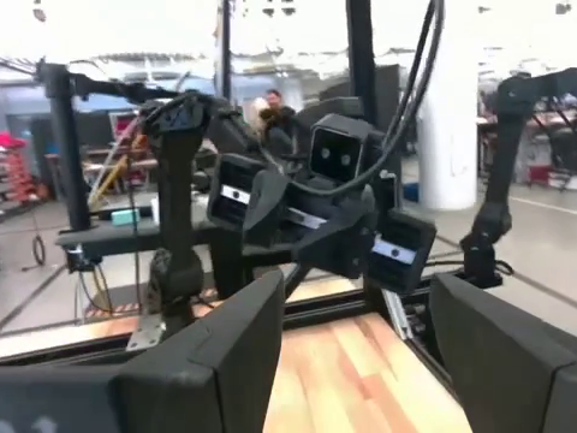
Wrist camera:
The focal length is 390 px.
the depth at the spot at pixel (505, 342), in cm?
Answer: 6 cm or so.
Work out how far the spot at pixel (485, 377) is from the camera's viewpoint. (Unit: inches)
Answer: 3 in, roughly.
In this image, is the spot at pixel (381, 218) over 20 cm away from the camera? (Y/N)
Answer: Y
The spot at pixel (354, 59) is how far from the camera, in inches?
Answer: Close to 24 in.
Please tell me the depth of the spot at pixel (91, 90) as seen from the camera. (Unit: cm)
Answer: 96 cm or so.
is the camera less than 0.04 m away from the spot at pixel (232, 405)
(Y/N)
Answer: N
